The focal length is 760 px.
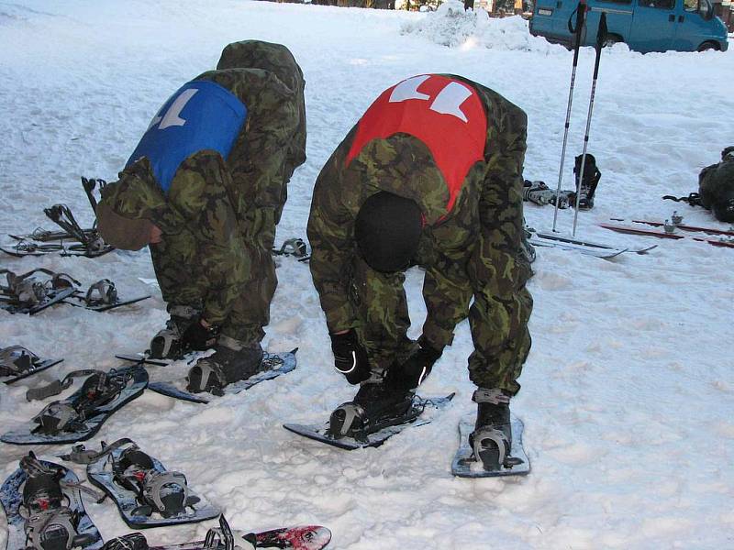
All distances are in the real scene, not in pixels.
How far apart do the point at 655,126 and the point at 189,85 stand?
24.8 feet

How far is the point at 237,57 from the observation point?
3.84 meters

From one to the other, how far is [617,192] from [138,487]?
6.03 metres

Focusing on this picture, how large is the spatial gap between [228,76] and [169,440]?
1.60 m

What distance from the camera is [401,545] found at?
2395mm

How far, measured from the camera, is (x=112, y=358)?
146 inches

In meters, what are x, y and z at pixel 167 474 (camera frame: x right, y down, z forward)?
(-0.68, 0.68, 2.59)

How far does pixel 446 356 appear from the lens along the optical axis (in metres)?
3.79

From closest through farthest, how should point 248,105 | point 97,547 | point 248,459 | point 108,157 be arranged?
point 97,547 < point 248,459 < point 248,105 < point 108,157

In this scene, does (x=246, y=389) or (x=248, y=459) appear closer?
(x=248, y=459)

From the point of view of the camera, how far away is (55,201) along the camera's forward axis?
6328mm

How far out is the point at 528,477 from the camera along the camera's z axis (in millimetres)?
2750

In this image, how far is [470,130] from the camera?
255cm

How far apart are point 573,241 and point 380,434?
3180 mm

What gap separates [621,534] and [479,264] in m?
1.01

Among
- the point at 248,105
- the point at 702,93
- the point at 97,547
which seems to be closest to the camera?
the point at 97,547

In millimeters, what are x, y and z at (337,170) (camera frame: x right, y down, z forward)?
(-102, -355, 2602)

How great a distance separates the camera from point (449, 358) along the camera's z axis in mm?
3762

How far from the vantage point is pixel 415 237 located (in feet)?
7.83

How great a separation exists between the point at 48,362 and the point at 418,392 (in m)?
1.74

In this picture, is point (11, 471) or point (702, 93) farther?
point (702, 93)

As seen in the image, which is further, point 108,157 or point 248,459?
point 108,157

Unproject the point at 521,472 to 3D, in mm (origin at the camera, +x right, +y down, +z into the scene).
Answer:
(555, 710, 2742)
